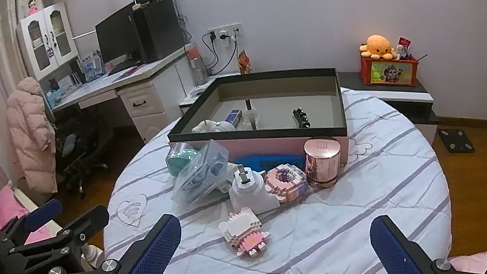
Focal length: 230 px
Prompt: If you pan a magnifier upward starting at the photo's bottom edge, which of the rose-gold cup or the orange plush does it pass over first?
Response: The rose-gold cup.

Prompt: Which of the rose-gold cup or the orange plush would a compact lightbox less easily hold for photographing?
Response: The orange plush.

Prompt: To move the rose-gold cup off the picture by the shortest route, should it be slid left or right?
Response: Right.

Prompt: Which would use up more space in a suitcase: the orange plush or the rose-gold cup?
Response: The orange plush.

